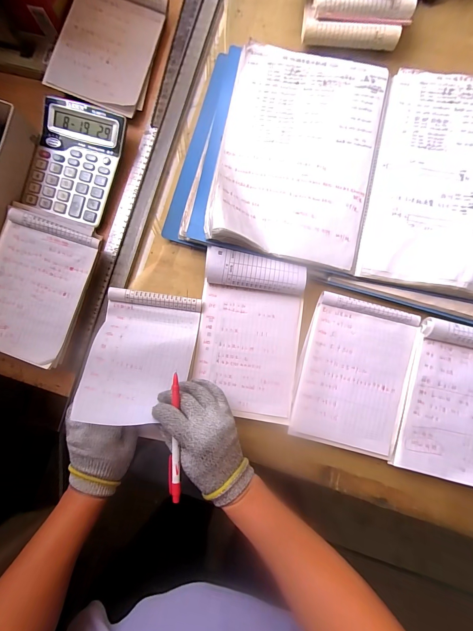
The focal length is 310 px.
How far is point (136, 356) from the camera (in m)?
0.373
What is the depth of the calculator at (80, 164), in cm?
47.2
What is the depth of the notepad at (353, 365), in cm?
41.6
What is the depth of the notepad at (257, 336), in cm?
42.8
